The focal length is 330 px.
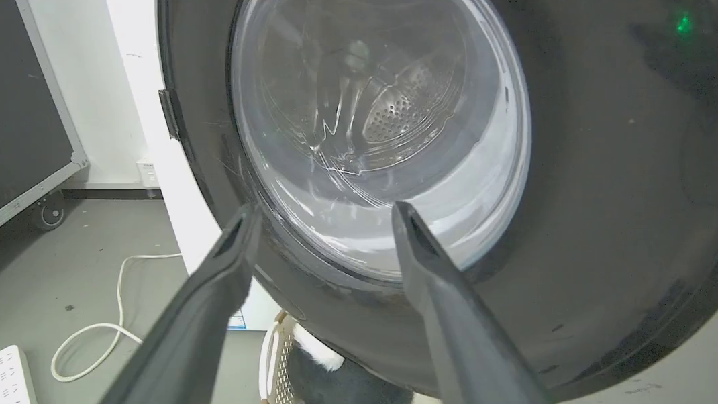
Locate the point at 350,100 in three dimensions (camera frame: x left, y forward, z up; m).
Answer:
(0.013, 0.442, 0.138)

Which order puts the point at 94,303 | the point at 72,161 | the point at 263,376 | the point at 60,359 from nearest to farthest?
the point at 263,376 < the point at 60,359 < the point at 94,303 < the point at 72,161

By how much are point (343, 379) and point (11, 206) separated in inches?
39.06

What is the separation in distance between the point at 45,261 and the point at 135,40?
0.86 metres

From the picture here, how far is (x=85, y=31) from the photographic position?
0.82 meters

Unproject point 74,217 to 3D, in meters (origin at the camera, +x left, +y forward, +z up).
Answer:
(0.963, 1.014, -0.055)

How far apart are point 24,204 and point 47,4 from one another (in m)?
0.56

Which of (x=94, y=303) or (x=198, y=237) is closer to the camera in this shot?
(x=198, y=237)

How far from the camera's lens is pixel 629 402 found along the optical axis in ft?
1.84

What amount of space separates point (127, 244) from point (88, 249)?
0.11 m

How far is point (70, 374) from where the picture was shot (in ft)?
1.85

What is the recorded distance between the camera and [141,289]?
0.75 metres

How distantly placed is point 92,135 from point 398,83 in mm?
1071

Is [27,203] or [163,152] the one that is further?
[27,203]

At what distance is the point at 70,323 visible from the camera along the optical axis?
0.66 m

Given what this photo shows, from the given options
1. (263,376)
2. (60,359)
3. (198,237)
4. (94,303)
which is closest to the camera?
(263,376)

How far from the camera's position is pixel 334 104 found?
44.4 centimetres

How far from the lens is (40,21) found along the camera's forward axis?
798mm

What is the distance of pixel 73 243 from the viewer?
89.9cm

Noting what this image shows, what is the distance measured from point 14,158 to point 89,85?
0.29m

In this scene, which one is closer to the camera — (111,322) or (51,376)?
(51,376)

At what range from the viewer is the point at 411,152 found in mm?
470

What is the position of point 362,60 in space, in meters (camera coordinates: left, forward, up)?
(-0.003, 0.417, 0.181)
